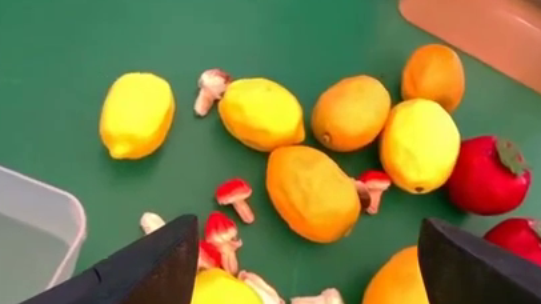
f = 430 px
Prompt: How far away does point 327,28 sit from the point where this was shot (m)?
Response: Approximately 0.444m

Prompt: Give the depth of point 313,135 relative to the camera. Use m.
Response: Approximately 0.364m

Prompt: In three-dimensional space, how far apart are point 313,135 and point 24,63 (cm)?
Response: Approximately 23.0cm

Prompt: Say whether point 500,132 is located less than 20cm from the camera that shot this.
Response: Nope

